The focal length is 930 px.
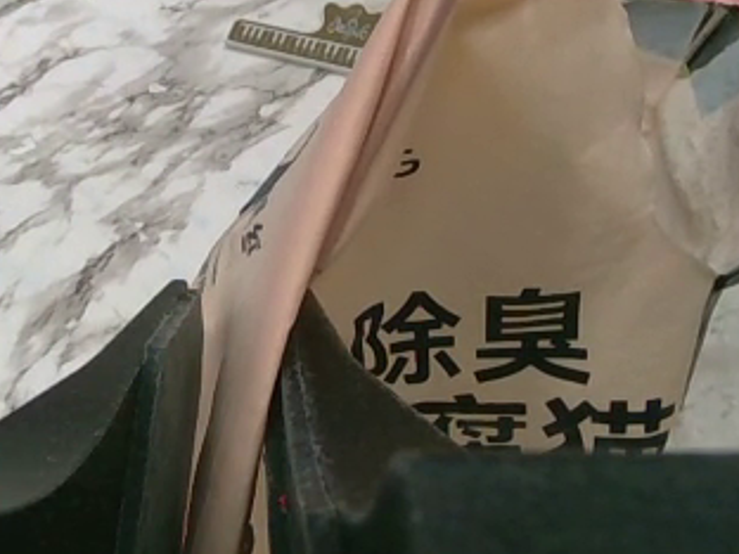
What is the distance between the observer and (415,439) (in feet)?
0.28

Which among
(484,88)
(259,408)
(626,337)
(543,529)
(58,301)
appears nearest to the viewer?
(543,529)

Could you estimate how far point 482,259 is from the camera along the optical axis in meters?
0.18

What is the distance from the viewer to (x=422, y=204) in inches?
6.81

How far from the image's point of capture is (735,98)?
17.5 cm

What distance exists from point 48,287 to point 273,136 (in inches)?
5.81

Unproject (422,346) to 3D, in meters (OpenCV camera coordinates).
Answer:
(0.010, 0.014, 0.190)

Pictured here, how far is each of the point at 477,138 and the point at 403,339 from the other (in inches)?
1.73

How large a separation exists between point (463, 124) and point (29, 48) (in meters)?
0.48

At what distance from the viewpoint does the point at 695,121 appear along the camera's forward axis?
6.89 inches

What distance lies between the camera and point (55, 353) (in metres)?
0.42

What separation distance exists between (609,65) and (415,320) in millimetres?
61

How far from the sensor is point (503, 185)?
0.17 meters

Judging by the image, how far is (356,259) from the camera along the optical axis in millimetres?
175

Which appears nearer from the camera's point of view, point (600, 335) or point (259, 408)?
point (259, 408)

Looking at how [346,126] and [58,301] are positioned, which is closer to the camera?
[346,126]

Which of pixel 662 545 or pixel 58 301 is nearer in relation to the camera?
pixel 662 545

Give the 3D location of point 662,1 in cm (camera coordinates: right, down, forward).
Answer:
(5.6, -5.3, 17.8)

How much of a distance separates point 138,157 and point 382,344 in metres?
0.35

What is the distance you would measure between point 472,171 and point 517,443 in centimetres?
6.3

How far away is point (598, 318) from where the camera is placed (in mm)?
188

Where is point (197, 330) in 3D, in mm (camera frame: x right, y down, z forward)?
(-24, 7, 130)

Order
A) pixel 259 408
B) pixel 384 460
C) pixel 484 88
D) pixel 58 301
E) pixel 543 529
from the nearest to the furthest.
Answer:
pixel 543 529, pixel 384 460, pixel 259 408, pixel 484 88, pixel 58 301
